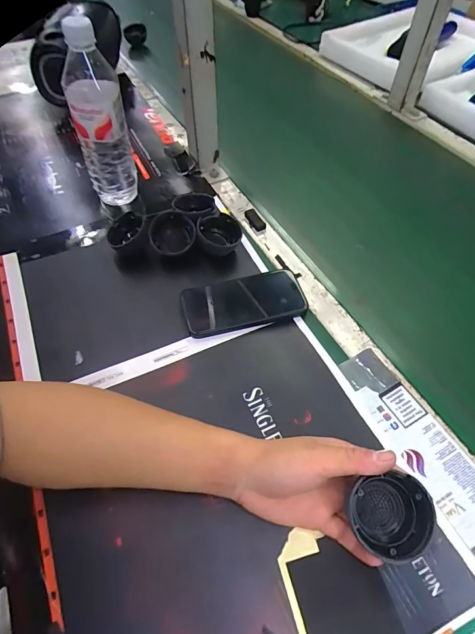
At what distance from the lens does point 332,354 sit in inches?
16.81

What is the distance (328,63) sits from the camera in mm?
905

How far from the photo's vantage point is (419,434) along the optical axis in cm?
37.2

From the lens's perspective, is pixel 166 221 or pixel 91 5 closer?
pixel 166 221

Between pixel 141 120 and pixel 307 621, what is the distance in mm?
815

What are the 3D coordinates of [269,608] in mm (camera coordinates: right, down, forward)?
(25, 230, 295)

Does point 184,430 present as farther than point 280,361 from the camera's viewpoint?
No

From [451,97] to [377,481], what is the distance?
82.4 cm

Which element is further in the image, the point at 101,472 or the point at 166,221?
the point at 166,221

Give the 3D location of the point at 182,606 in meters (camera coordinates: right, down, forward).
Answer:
(-0.043, 0.226, 0.293)

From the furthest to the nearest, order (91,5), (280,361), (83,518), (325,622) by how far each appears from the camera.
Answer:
(91,5)
(280,361)
(83,518)
(325,622)

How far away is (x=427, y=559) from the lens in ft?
1.02

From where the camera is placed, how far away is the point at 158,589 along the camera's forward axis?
11.75 inches

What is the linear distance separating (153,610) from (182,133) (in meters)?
0.71

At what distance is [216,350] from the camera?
17.05 inches

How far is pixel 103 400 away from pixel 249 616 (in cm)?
20.9

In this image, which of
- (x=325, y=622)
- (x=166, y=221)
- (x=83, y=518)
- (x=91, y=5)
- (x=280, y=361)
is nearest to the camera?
(x=325, y=622)

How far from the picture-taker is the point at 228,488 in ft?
1.03

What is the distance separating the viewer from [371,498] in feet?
0.98

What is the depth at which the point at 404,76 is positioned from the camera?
2.324 feet

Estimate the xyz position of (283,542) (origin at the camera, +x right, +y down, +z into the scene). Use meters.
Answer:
(0.040, 0.194, 0.321)

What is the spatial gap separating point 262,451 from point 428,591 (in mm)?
173

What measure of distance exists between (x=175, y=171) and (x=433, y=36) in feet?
1.69
